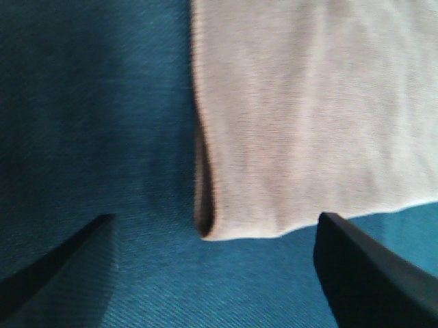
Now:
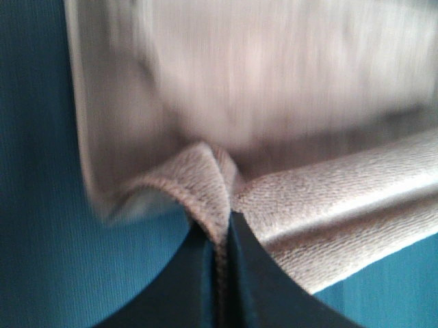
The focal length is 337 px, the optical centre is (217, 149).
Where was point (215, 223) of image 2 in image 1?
moved
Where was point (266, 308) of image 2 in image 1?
on the gripper
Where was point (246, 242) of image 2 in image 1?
on the gripper
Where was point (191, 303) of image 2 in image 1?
on the gripper
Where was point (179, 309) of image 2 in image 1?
on the gripper
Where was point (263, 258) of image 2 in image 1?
on the gripper
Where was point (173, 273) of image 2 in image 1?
on the gripper
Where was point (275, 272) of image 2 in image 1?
on the gripper
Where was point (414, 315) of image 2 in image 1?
out of view
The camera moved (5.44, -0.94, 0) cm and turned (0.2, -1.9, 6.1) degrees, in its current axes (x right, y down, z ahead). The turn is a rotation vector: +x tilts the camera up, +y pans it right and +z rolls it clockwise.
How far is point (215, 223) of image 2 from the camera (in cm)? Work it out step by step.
Same point in image 1: it moved, so can't triangulate
Estimated depth ≈ 10.5 cm
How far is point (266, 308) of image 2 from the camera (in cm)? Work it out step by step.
Same point in image 1: it moves with the camera, so can't triangulate
Estimated depth ≈ 6.5 cm
